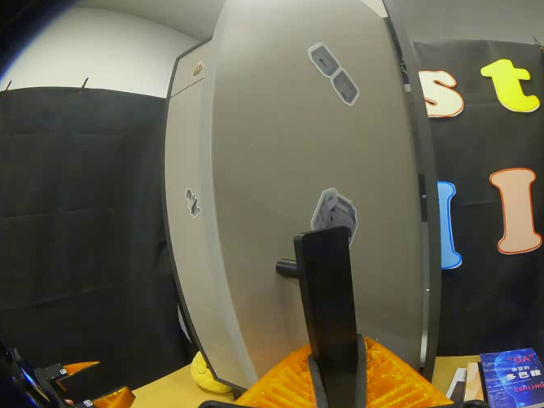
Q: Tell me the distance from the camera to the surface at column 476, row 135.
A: about 30.7 cm
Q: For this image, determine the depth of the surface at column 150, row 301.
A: about 64.3 cm
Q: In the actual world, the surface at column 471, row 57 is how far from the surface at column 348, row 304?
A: about 51.7 cm
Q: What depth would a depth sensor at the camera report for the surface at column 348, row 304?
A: about 11.5 cm
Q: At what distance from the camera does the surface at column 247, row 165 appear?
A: about 15.5 cm
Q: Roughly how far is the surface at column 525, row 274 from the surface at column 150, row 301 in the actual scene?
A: about 86.5 cm
